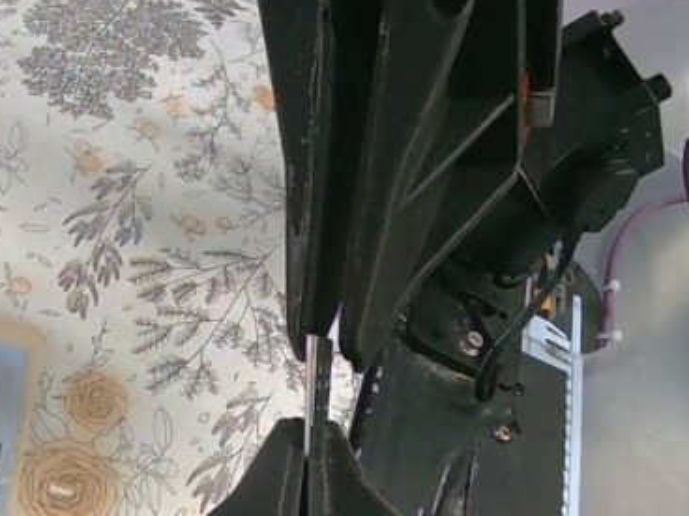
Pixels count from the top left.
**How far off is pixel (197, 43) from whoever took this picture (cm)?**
52 centimetres

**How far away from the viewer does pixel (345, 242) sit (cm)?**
19 centimetres

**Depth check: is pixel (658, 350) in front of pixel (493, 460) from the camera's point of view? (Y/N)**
N

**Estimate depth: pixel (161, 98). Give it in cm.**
48 centimetres

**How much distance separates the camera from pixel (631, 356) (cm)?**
53 centimetres

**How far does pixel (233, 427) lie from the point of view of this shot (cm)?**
36 centimetres

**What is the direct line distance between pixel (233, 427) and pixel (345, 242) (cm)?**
20 centimetres

